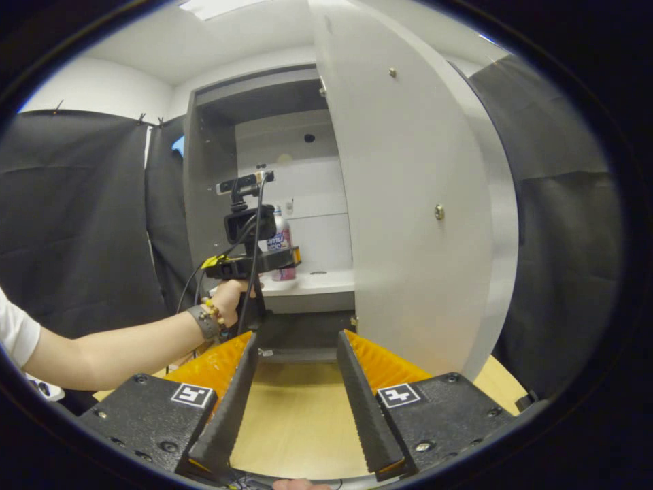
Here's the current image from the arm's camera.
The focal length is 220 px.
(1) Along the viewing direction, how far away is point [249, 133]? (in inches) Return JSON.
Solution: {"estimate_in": 26.0}
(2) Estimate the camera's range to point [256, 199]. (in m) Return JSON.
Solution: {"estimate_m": 0.683}
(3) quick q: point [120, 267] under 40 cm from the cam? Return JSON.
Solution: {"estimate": false}
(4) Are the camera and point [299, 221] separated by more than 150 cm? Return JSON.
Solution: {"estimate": false}
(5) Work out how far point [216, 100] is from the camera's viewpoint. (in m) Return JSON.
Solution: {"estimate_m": 0.408}
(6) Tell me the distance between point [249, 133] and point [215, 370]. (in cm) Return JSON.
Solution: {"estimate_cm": 81.4}
